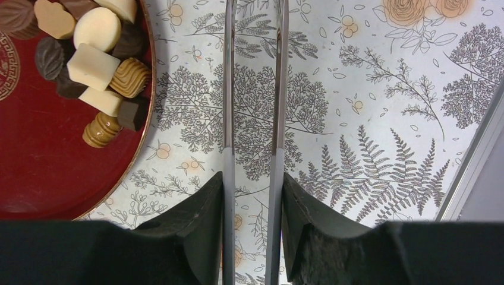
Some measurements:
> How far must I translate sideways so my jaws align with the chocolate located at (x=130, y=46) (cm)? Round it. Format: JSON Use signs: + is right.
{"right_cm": -9}
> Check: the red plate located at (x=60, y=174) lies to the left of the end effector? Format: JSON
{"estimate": true}
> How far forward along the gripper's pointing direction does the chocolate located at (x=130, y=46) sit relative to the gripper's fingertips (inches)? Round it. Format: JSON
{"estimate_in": 4}
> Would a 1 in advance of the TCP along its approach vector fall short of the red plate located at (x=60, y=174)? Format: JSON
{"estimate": true}
